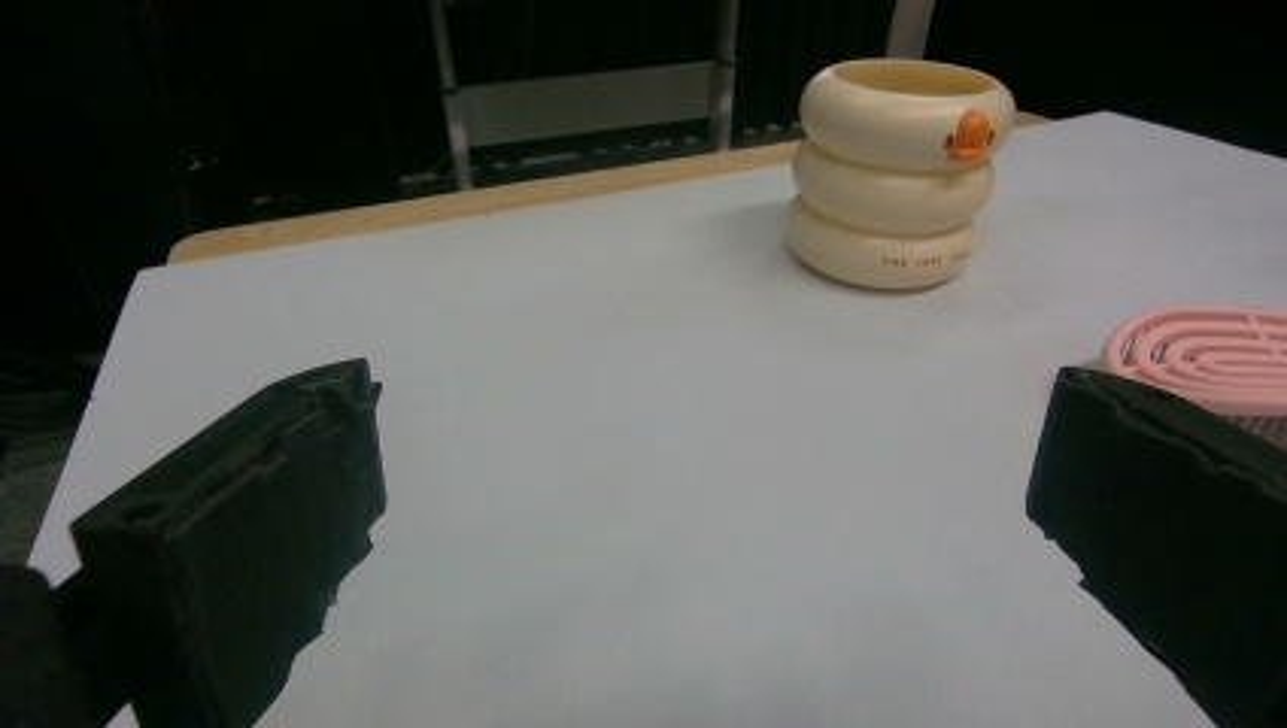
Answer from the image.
How wide does the hand have to open to take the cup?
A. 1.0 inches B. 1.9 inches C. 3.8 inches
C
Of the two, the brush and the cup, which one is farther back?
A. the cup B. the brush
A
Estimate, in the real 3D scene, the distance from the cup located at (899, 171) to the brush located at (1206, 347).
A. 5.6 inches B. 11.9 inches
A
